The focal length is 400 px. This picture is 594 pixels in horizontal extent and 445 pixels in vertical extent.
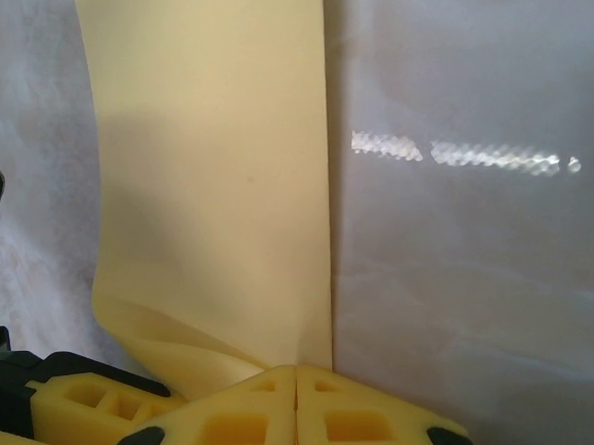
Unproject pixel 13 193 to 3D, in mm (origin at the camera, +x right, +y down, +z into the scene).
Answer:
(-140, -14, 197)

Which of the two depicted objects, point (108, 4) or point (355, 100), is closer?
point (355, 100)

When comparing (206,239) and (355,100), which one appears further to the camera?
(206,239)

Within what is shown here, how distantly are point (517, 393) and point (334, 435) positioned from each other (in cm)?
3.1

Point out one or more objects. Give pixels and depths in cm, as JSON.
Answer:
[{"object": "paper", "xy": [214, 187], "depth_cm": 9.8}]

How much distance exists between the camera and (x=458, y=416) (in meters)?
0.07

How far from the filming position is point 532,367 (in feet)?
0.20

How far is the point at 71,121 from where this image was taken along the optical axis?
5.68 inches

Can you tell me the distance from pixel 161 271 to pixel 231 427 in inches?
2.43

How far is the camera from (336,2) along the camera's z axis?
0.235 ft

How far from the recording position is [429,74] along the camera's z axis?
6.4cm

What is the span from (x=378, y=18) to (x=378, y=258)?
0.136 feet

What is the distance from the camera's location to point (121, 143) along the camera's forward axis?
121mm

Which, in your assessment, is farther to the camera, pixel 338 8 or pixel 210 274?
pixel 210 274

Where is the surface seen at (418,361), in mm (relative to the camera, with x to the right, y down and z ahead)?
(22, 26, 73)

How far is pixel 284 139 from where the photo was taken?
0.08m

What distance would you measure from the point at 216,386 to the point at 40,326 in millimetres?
151

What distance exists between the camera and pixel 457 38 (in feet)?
0.20
